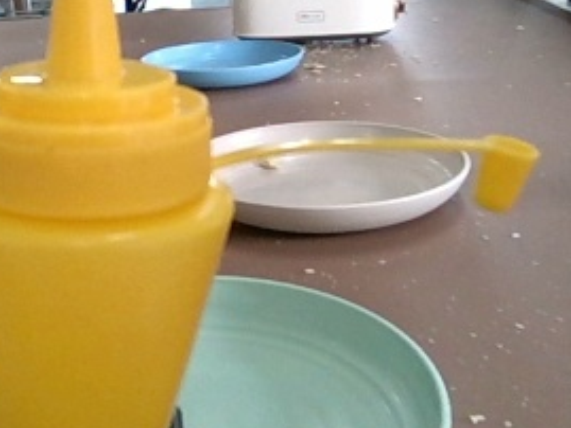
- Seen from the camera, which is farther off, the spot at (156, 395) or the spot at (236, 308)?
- The spot at (236, 308)
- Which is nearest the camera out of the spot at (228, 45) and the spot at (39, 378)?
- The spot at (39, 378)
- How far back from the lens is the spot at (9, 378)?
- Approximately 10.8 centimeters
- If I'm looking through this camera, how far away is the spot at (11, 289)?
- Approximately 10.0 centimeters
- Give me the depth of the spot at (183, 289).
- Approximately 10.8 centimeters
